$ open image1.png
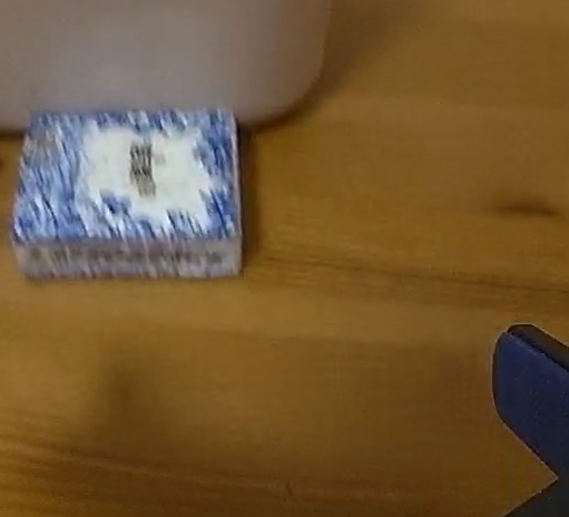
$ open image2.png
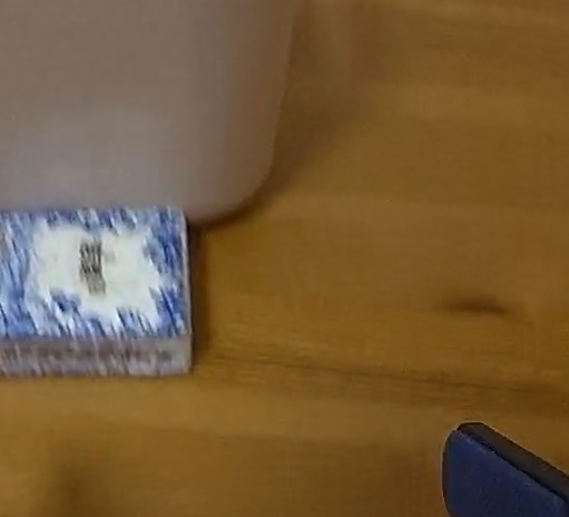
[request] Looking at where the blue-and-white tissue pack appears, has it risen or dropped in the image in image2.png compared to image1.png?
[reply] Dropped.
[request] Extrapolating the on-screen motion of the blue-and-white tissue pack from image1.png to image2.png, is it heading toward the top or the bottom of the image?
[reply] The bottom.
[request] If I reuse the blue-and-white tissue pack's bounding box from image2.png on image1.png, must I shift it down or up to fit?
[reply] Up.
